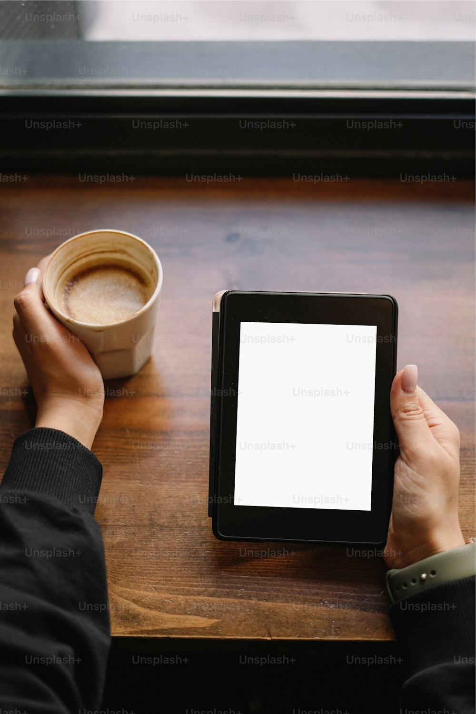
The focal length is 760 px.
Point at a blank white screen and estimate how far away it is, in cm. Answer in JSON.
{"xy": [304, 415], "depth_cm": 50.4}
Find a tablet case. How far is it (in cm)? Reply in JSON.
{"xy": [215, 399], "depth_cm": 51.0}
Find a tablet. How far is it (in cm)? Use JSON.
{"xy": [302, 417], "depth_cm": 50.3}
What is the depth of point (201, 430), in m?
0.547
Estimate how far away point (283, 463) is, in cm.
49.9
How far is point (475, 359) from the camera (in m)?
0.571
